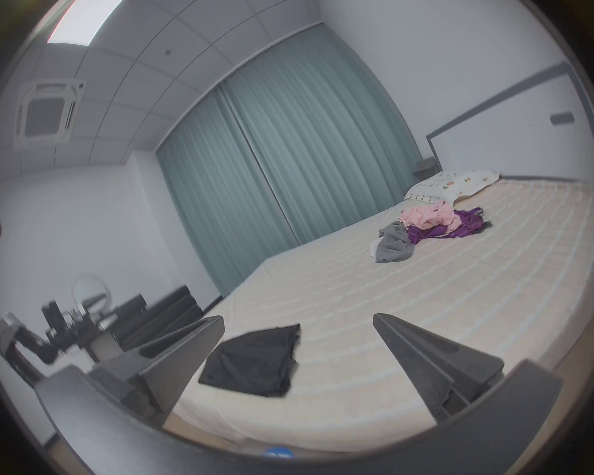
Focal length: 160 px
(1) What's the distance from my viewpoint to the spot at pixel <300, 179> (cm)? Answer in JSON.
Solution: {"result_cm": 175.8}
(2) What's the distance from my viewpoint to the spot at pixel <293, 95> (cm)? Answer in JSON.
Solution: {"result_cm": 150.3}
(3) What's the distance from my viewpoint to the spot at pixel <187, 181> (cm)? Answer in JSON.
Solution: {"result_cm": 212.0}
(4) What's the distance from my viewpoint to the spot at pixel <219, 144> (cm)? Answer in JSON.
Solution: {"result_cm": 184.9}
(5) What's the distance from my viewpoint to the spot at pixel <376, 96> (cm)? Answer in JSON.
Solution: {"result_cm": 131.7}
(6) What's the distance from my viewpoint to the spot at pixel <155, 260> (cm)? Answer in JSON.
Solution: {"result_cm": 197.5}
